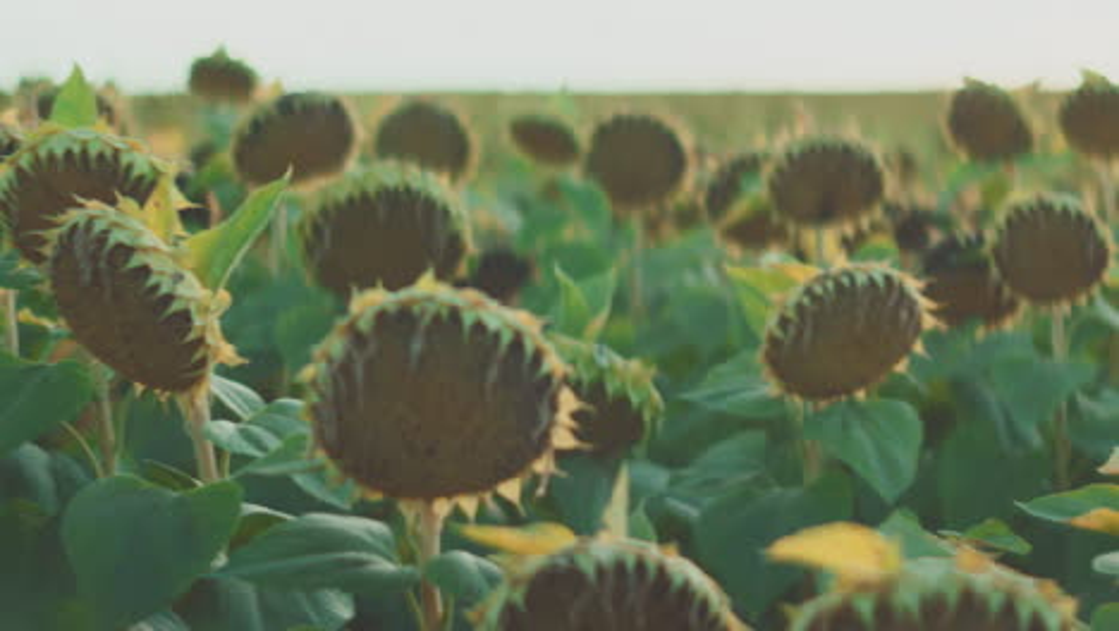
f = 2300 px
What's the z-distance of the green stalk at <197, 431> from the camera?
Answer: 2.11 m.
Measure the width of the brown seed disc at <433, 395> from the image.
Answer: 0.19 m.
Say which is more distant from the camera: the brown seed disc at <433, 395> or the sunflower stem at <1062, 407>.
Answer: The sunflower stem.
